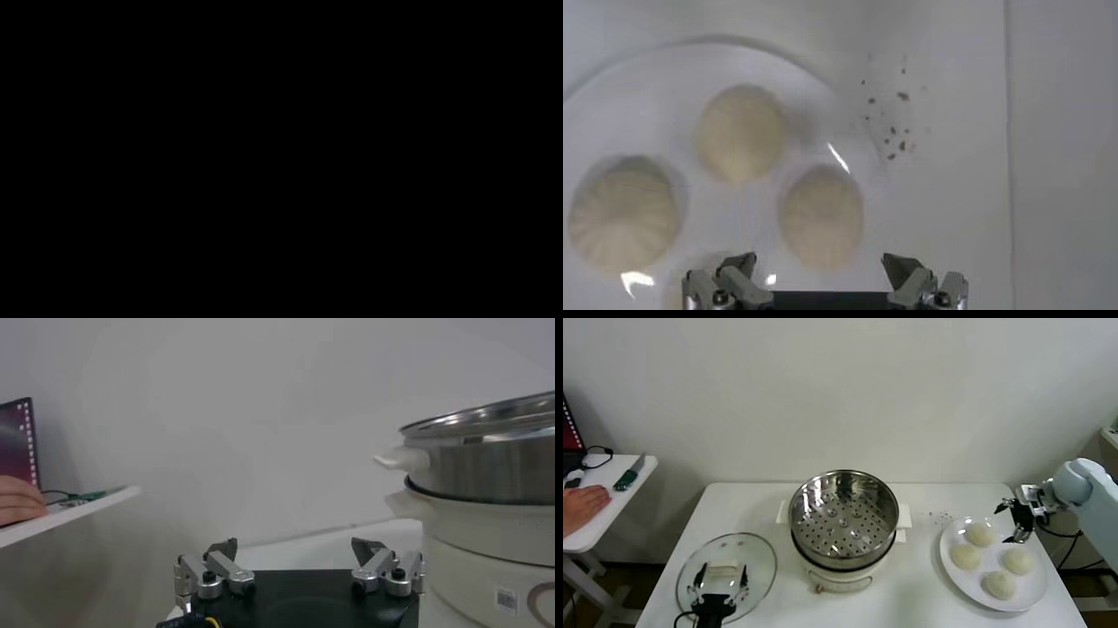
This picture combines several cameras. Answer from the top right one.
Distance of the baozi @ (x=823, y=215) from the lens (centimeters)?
about 33.5 centimeters
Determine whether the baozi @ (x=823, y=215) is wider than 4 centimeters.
yes
